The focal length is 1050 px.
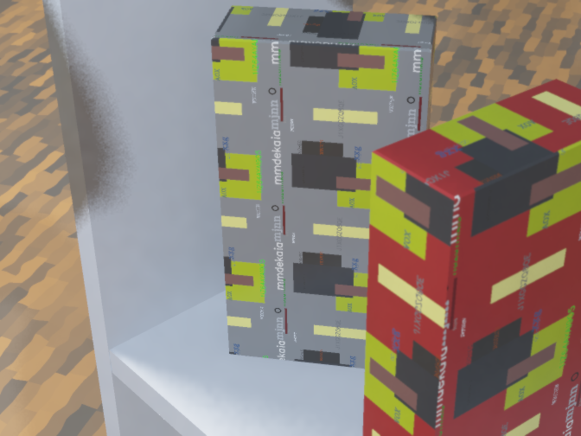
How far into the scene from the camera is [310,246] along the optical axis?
0.48m

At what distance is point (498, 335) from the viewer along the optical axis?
0.37m

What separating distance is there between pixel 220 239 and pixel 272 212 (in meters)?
0.09

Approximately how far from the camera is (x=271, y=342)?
1.707 feet

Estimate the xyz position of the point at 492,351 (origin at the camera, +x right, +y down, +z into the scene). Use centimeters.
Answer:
(7.2, 4.8, 37.4)

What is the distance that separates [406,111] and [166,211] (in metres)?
0.14

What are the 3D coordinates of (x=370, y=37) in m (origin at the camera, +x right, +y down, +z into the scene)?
(0.033, -0.075, 0.435)

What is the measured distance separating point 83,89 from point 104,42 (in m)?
0.02

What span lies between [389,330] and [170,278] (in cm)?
19.4

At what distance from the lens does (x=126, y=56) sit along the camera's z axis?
0.47 meters

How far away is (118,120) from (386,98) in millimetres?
126

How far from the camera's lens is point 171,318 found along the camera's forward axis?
555mm

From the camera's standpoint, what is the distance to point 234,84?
1.465 feet

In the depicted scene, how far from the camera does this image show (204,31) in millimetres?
492

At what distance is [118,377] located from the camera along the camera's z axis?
21.19 inches

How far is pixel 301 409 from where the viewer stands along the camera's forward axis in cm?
49.6

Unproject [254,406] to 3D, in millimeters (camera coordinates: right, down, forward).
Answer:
(-17, 90, 498)
